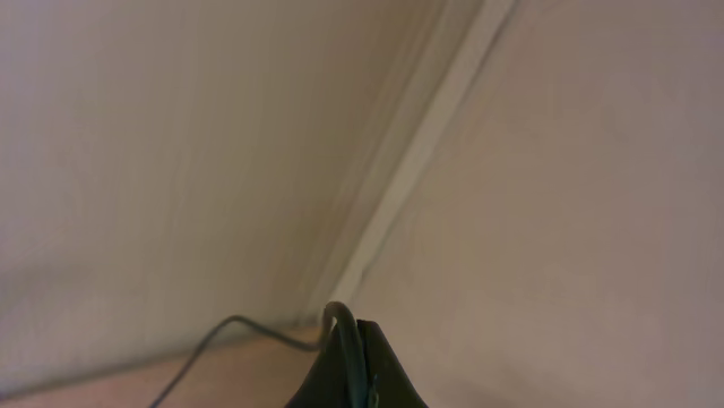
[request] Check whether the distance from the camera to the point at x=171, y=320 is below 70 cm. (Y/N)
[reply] Y
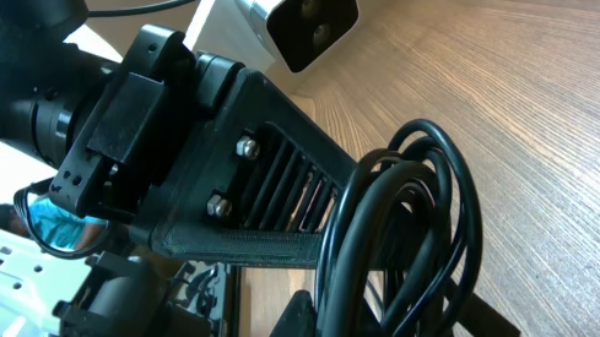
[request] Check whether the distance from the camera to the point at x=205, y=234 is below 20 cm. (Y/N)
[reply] Y
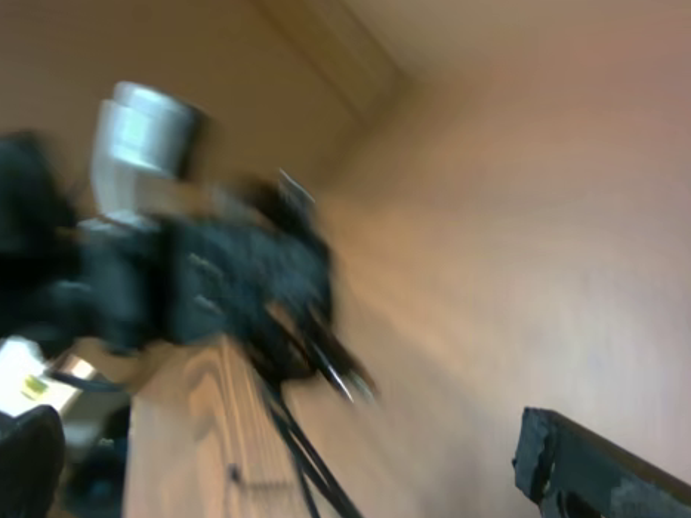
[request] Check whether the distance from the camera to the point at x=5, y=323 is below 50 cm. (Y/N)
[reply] Y
